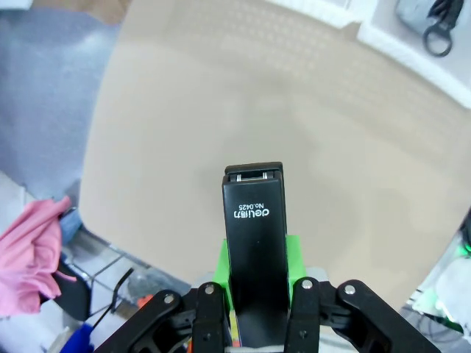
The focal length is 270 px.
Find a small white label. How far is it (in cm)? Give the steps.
Pixel: (247, 209)
Endpoints: (234, 211), (269, 209)
Apparent span = √((269 - 234)² + (211 - 209)²) = 35 px
Real span ≈ 1.6 cm
Depth = focal length · real span / apparent span = 270 · 1.6 / 35 = 12.3 cm
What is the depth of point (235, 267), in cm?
12.1
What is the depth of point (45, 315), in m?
2.213
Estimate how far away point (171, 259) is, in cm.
41.3
